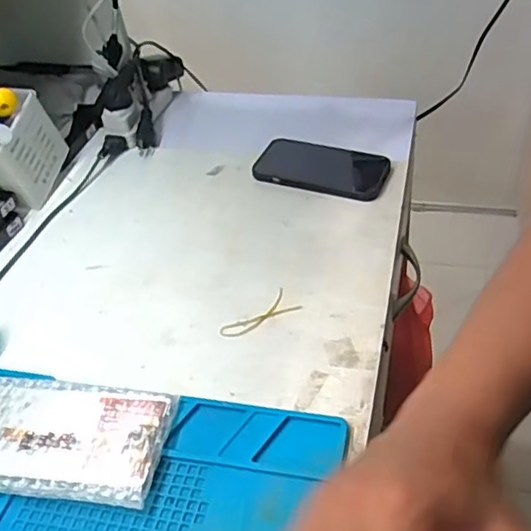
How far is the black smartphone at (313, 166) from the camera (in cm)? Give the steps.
Edges: (257, 158), (386, 181)
Real size across the line of sight ≈ 15.0 cm
Apparent size = √((386 − 257)² + (181 − 158)²) = 131 px
Focal length ≈ 600 px
Depth = focal length × real size / apparent size = 600 × 15.0 / 131 = 68.7 cm
